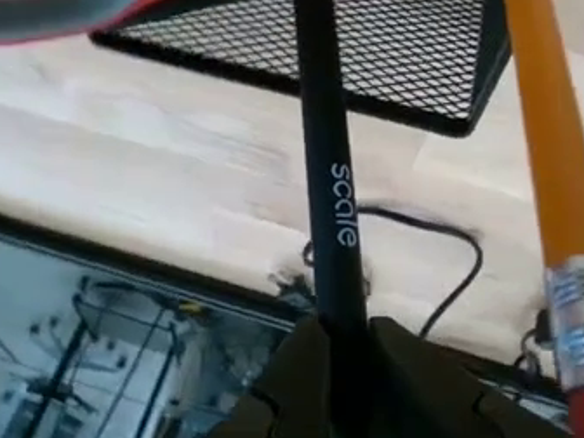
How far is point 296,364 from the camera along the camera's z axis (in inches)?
3.25

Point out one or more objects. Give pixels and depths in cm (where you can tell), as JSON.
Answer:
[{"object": "black pen", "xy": [325, 146], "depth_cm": 11.3}, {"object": "orange pencil", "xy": [551, 146]}]

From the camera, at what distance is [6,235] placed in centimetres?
49.4

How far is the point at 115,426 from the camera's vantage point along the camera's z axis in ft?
9.118

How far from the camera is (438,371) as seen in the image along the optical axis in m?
0.080

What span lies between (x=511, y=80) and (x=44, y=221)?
15.50 inches

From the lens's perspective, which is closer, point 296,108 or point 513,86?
point 513,86

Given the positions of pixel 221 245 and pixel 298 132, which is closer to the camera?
pixel 298 132

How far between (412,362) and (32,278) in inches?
125.93

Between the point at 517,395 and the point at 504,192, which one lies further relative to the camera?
the point at 517,395

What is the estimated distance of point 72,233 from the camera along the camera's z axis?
1.596 feet

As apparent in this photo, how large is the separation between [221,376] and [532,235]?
2656 millimetres

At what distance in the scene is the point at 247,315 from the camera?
48.7cm

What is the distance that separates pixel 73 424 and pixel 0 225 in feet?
8.749

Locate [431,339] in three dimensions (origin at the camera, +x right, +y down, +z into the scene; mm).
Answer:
(116, 100, 462)

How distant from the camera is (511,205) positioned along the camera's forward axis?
12.09 inches

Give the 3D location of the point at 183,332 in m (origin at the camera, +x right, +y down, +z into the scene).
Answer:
(-0.556, 0.585, 2.870)

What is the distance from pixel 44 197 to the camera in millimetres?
447
